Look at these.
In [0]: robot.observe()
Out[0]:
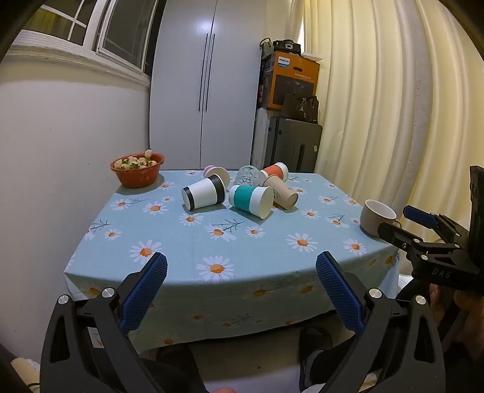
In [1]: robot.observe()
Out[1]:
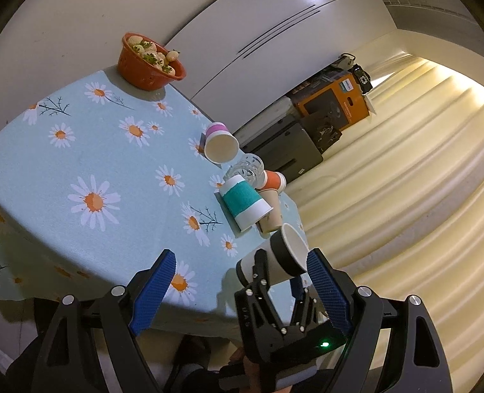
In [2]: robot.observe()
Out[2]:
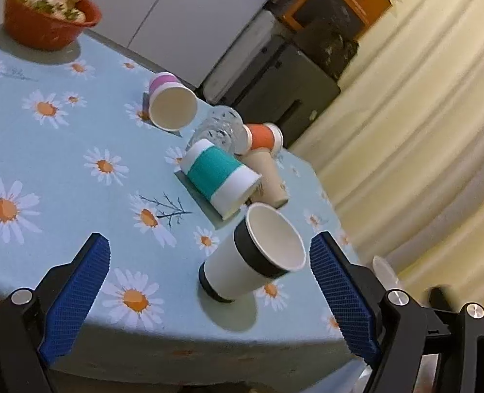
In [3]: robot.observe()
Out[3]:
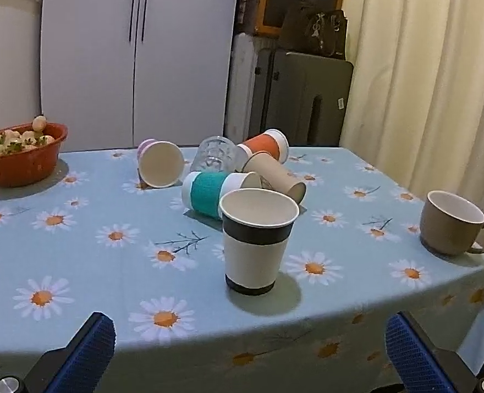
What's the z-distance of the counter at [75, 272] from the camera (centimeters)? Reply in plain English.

I'd estimate 33.1 cm.

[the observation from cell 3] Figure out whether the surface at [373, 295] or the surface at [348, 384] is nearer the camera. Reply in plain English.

Going with the surface at [373, 295].

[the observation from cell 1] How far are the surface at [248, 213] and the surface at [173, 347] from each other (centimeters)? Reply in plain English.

53.0 cm

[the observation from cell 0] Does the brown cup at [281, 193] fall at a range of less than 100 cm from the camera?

yes

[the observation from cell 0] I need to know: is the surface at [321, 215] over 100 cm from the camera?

no

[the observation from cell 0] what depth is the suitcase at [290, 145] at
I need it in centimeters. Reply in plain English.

I'd say 133.7 cm.

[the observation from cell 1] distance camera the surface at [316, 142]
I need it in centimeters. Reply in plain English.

Close to 129.7 cm.

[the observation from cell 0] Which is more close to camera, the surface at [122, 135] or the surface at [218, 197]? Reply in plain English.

The surface at [218, 197] is the nearer one.

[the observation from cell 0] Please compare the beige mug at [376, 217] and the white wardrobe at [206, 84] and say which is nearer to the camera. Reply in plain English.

Closer: the beige mug

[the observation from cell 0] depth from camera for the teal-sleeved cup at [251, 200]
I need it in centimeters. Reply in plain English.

Looks like 41.1 cm.

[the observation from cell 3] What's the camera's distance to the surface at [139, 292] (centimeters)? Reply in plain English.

32.0 cm.

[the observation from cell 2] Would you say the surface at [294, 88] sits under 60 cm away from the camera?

no

